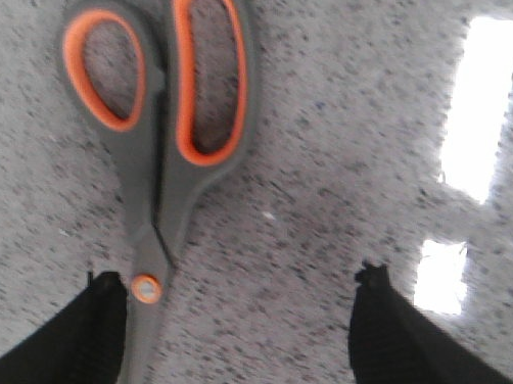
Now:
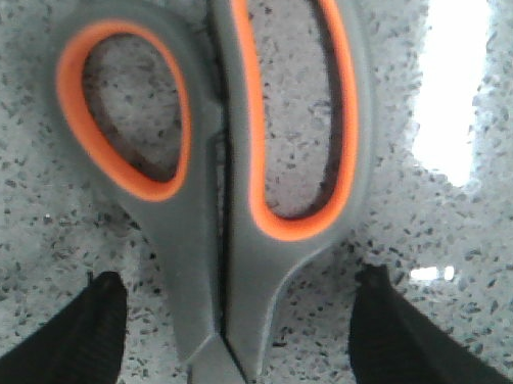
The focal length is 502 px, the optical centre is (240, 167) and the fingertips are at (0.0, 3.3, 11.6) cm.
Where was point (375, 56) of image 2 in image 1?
[266, 51]
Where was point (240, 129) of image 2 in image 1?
[175, 88]
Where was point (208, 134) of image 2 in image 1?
[155, 89]
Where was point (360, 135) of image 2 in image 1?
[247, 98]
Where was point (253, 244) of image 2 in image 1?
[177, 166]
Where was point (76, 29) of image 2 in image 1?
[79, 13]
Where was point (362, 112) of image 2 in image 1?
[249, 83]
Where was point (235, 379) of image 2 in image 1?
[162, 260]
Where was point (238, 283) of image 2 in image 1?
[166, 192]
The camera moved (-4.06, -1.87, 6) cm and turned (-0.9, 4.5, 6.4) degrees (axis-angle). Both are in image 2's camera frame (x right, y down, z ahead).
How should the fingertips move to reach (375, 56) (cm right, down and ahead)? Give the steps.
Match in image 1: (266, 51)
Lens distortion: small
Without the rotation = (266, 51) rotated by (0.9, -4.5, -6.4) degrees = (213, 43)
Disparity in x = 213 - 375 = -162 px
Pixels from centre = 213 - 240 = -27 px
Depth = (focal length · move right - pixels from centre · move ahead) / disparity = (502 · (-4.06) - (-27) · 6) / (-162) = (-2038.12 - (-162)) / (-162) = -1876.12 / (-162) = 11.6 cm
Right of the camera = (x - centre x) · depth / focal length = (375 - 240) · 11.6 / 502 = 3.1 cm
Down from the camera = (y - centre y) · depth / focal length = (56 - 167) · 11.6 / 502 = -2.6 cm
Offset = (right, down, depth) - fingertips = (3.1, -2.6, 11.6) - (0.0, 3.3, 11.6) = (3.1, -5.9, 0.0) cm
Between the fingers? no
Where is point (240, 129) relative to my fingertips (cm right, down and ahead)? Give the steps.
Match in image 1: (175, 88)
Lens distortion: small
Without the rotation = (175, 88) rotated by (0.9, -4.5, -6.4) degrees = (125, 89)
Disparity in x = 125 - 240 = -115 px
Pixels from centre = 125 - 240 = -115 px
Depth = (focal length · move right - pixels from centre · move ahead) / disparity = (502 · (-4.06) - (-115) · 6) / (-115) = (-2038.12 - (-690)) / (-115) = -1348.12 / (-115) = 11.7 cm
Right of the camera = (x - centre x) · depth / focal length = (240 - 240) · 11.7 / 502 = 0.0 cm
Down from the camera = (y - centre y) · depth / focal length = (129 - 167) · 11.7 / 502 = -0.9 cm
Offset = (right, down, depth) - fingertips = (0.0, -0.9, 11.7) - (0.0, 3.3, 11.6) = (0.0, -4.2, 0.1) cm
Between the fingers? no
